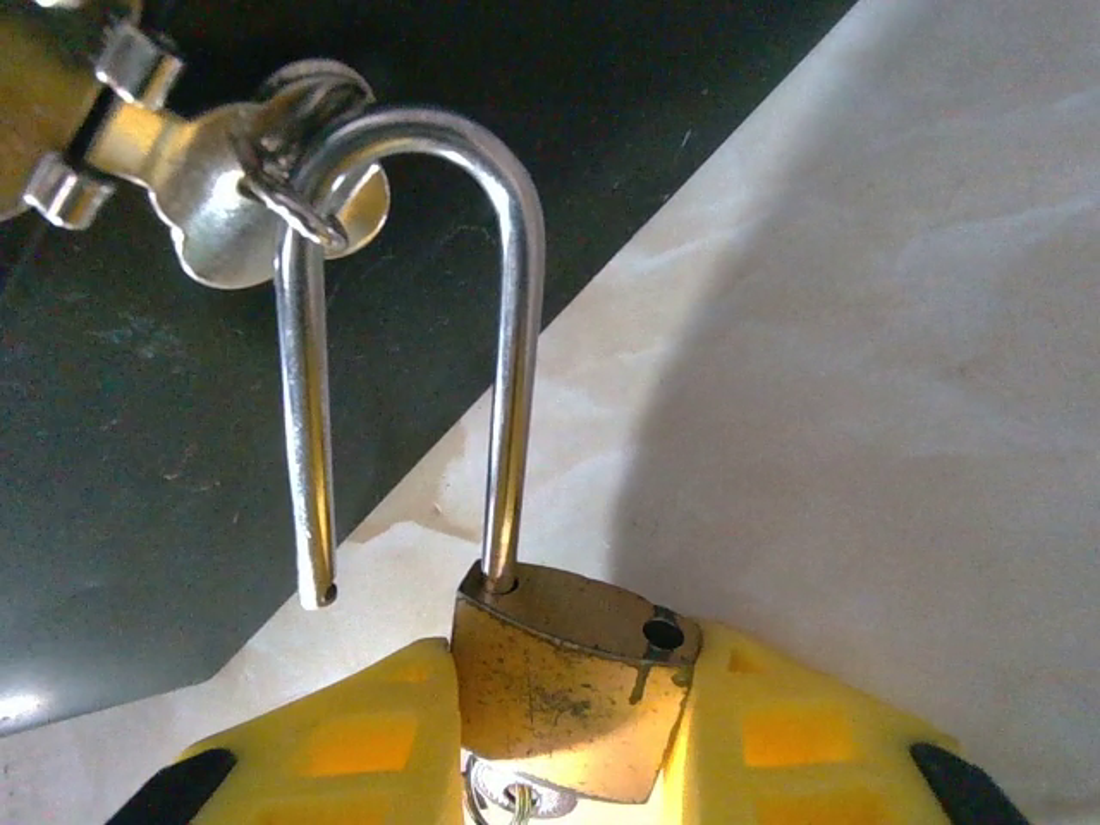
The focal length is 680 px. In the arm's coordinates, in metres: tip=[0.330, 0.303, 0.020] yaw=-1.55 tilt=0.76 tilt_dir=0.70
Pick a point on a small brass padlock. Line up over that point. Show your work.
Small brass padlock: pixel (559, 679)
Where the gripper would land: (554, 675)
Error right in the picture ≈ 0.008 m
Error up in the picture ≈ 0.003 m
Picture right, in the arm's axes = (cos(yaw), sin(yaw)) = (cos(-1.55), sin(-1.55)) = (0.021, -1.000)
Picture up, in the arm's axes = (-sin(yaw), cos(yaw)) = (1.000, 0.021)
Move = error right × picture right + error up × picture up = 0.008 × (0.021, -1.000) + 0.003 × (1.000, 0.021) = (0.003, -0.008) m
New position = tip + move = (0.330, 0.303) + (0.003, -0.008) = (0.333, 0.295) m
Distance to move = √(0.003² + (-0.008)²) = 0.009 m
Lined up to begin with (within 0.02 m)? 0.009 < 0.02, so yes
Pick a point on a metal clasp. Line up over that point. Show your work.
Metal clasp: pixel (224, 189)
Where the gripper would land: (554, 675)
Error right in the picture ≈ -0.006 m
Error up in the picture ≈ 0.052 m
Picture right, in the arm's axes = (cos(yaw), sin(yaw)) = (cos(-1.55), sin(-1.55)) = (0.021, -1.000)
Picture up, in the arm's axes = (-sin(yaw), cos(yaw)) = (1.000, 0.021)
Move = error right × picture right + error up × picture up = -0.006 × (0.021, -1.000) + 0.052 × (1.000, 0.021) = (0.052, 0.007) m
New position = tip + move = (0.330, 0.303) + (0.052, 0.007) = (0.382, 0.310) m
Distance to move = √(0.052² + 0.007²) = 0.052 m
Lined up to begin with (within 0.02 m)? 0.052 ≥ 0.02, so no
